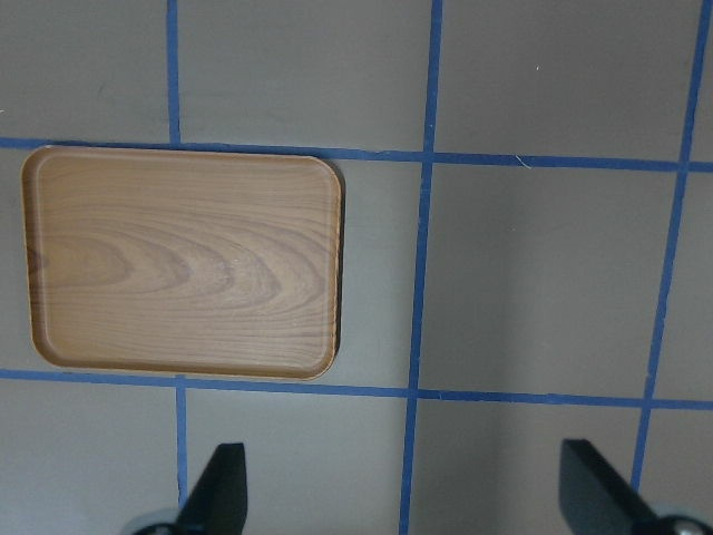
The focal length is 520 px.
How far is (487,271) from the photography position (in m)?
0.51

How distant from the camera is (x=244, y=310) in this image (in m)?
0.52

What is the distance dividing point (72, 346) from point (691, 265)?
62.7cm

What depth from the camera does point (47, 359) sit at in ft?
1.74

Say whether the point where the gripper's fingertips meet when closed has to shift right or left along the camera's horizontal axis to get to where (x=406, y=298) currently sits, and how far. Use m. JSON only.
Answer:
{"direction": "right", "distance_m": 0.034}

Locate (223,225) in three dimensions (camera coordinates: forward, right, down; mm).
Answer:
(507, -134, -43)

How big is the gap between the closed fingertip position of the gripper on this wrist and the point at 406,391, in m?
0.38

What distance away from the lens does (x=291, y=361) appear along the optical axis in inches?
20.86

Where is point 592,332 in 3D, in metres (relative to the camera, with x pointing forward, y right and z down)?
(0.520, 0.234, 0.064)

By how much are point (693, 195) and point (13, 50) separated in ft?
2.16

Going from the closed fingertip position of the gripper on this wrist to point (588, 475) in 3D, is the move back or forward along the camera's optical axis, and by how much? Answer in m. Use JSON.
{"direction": "back", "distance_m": 0.032}

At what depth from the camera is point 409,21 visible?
47.2 cm

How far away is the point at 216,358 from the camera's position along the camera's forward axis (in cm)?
53.2

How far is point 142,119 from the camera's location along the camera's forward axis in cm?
49.2

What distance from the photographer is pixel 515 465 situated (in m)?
0.55

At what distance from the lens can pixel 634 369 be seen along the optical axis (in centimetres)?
52.5

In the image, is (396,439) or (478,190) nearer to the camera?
(478,190)

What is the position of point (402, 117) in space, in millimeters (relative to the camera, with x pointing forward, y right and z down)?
(487, 41, -143)

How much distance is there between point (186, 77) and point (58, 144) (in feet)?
0.47

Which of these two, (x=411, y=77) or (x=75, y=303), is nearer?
(x=411, y=77)

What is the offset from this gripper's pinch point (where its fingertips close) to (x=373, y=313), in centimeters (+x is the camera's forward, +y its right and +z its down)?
(36.1, 0.2, -1.3)

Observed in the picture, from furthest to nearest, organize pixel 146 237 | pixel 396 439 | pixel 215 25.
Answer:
pixel 396 439 > pixel 146 237 > pixel 215 25

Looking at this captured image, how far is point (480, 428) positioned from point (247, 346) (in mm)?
257

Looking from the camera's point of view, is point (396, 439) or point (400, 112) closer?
point (400, 112)

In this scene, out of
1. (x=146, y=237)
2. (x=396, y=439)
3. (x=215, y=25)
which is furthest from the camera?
(x=396, y=439)

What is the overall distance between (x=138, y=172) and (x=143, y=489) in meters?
0.34

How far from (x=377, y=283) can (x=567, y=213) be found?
19.7 centimetres
